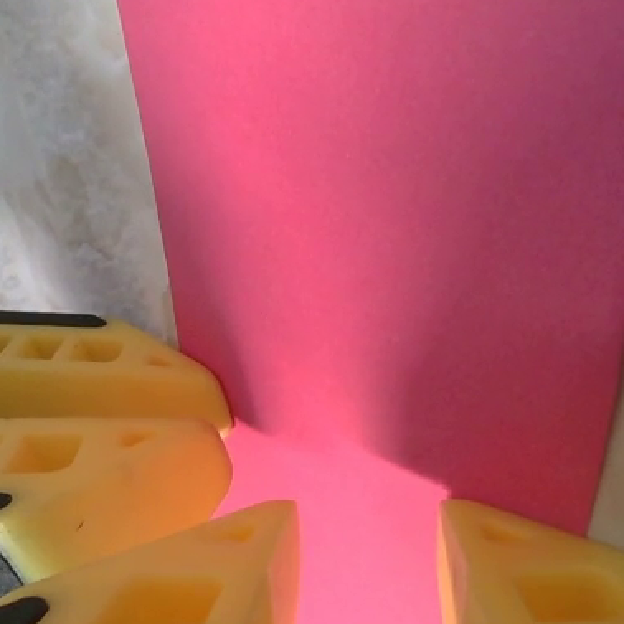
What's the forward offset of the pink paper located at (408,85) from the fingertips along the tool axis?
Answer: 0.6 centimeters
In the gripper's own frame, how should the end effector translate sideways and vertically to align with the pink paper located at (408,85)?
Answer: Right: 0.4 centimeters / up: 6.1 centimeters
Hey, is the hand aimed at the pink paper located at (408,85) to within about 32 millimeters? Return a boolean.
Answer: False
